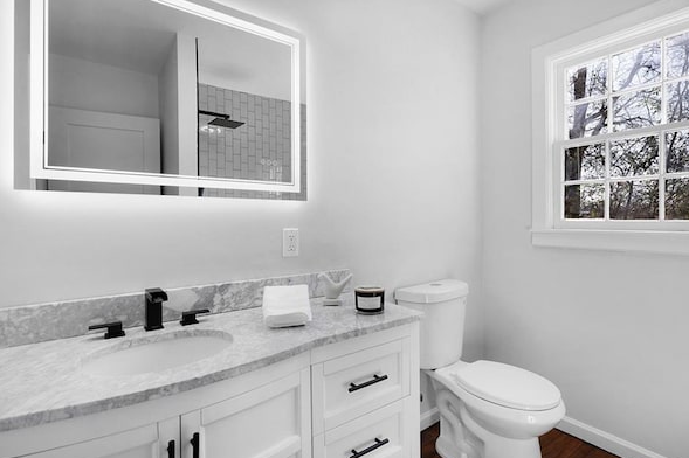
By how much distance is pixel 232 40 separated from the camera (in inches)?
56.0

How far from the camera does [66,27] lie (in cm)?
110

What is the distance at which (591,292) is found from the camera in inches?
75.6

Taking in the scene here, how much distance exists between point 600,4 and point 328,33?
1440 mm

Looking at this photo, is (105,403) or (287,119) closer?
(105,403)

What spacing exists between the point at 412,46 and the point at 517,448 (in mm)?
2040

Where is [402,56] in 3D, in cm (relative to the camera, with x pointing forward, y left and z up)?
(198, -32, 95)

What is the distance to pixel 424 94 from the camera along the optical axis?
207 cm

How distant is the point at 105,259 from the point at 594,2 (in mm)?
2552

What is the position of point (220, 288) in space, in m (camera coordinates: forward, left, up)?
(1.35, 0.46, -0.22)

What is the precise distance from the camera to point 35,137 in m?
1.06

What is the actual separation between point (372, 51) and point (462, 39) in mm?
824

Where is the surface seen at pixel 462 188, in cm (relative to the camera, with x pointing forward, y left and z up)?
(230, -75, 26)

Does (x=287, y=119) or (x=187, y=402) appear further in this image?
(x=287, y=119)

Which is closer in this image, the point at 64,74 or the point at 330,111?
the point at 64,74

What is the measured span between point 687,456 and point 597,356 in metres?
0.49

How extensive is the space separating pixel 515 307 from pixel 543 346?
10.2 inches

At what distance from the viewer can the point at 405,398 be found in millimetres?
1289

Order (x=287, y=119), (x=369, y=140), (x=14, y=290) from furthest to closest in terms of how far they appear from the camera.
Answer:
(x=369, y=140)
(x=287, y=119)
(x=14, y=290)

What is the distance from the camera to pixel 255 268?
4.82 ft

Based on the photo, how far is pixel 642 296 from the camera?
68.6 inches

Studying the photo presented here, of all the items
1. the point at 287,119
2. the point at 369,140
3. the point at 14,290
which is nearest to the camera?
the point at 14,290

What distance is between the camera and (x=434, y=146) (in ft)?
7.00
